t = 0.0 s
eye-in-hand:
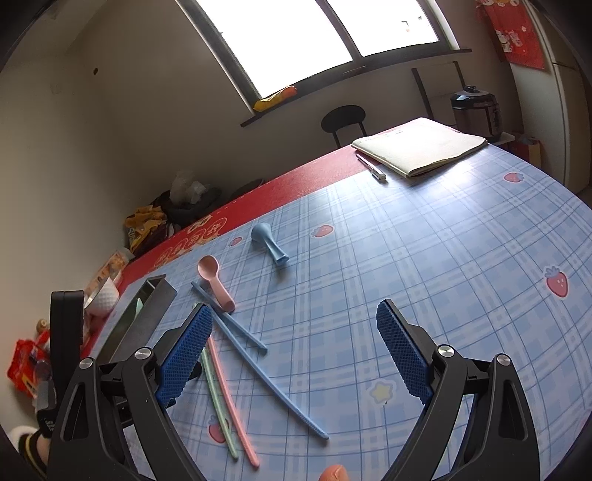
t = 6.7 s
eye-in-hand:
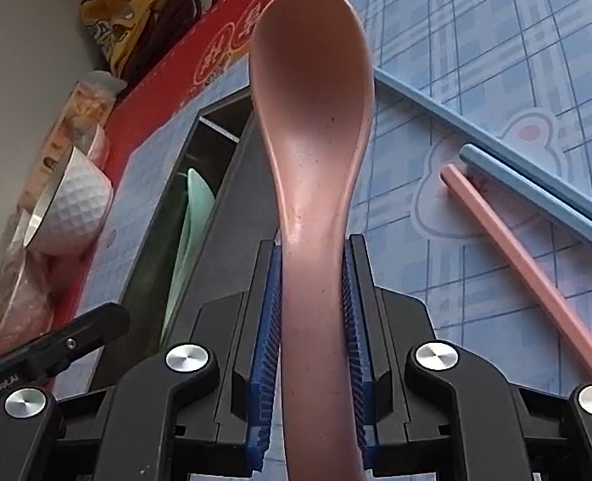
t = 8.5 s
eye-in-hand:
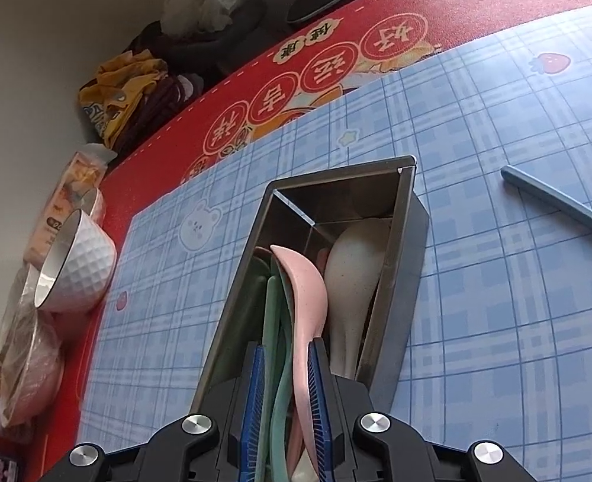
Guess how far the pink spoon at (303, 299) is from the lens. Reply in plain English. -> 16.4 centimeters or so.
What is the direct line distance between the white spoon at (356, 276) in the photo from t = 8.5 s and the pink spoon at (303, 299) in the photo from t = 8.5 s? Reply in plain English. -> Roughly 3.2 centimeters.
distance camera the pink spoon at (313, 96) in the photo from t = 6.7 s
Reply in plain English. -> Roughly 13.4 centimeters from the viewpoint.
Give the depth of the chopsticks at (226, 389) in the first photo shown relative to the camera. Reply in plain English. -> That's 16.7 centimeters.
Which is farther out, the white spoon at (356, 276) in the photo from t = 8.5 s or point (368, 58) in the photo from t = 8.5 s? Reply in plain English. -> It's point (368, 58) in the photo from t = 8.5 s.
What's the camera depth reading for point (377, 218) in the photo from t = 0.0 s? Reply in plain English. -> Its depth is about 25.4 centimeters.
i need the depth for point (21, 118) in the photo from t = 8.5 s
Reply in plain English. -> Point (21, 118) in the photo from t = 8.5 s sits about 71.2 centimeters away.
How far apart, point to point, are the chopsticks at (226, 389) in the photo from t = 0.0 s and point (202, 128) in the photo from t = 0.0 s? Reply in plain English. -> It's about 135.6 centimeters.
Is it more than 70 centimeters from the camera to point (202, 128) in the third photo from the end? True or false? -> True.
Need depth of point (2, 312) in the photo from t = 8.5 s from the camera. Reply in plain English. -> Somewhere near 58.5 centimeters.
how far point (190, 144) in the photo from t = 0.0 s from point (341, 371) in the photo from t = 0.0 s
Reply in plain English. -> The distance is about 142.6 centimeters.
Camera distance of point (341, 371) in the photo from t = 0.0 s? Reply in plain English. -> Somewhere near 14.2 centimeters.
